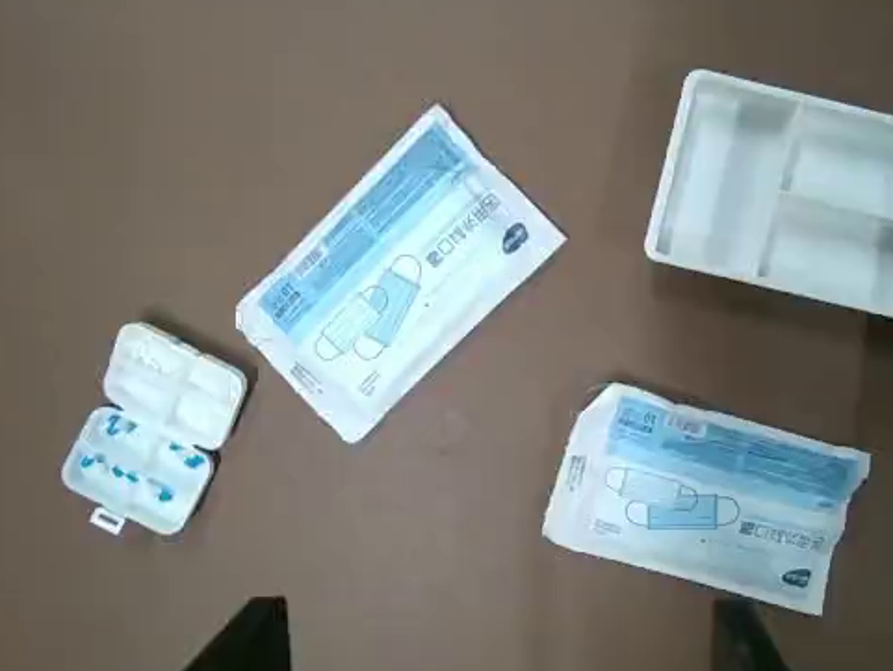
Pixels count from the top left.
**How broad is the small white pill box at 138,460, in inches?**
4.3in

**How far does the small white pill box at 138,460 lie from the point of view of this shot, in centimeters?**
60.2cm

